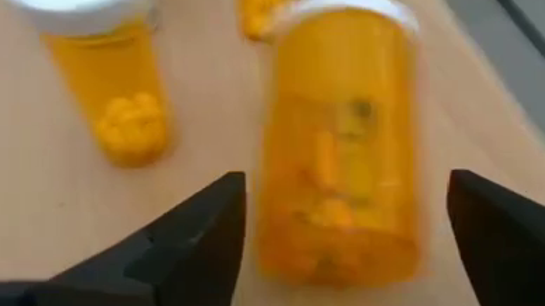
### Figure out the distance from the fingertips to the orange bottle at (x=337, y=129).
0.015 m

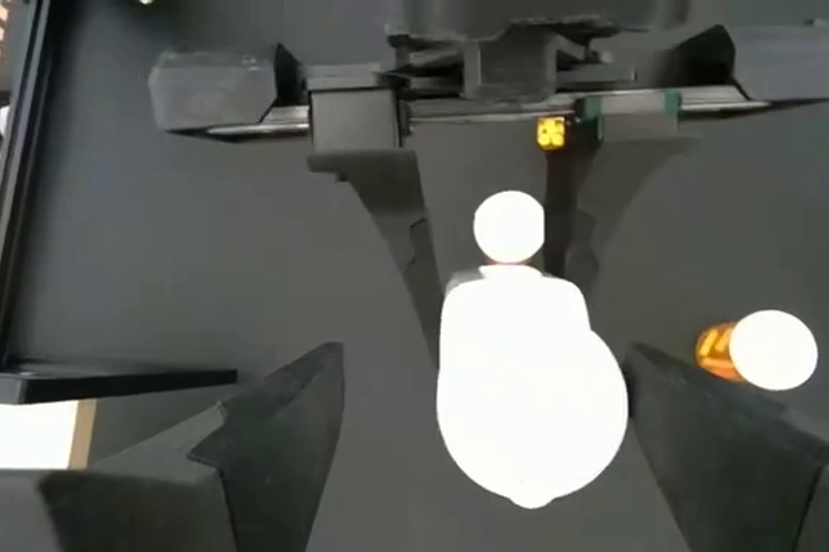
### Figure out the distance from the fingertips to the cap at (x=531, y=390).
0.016 m

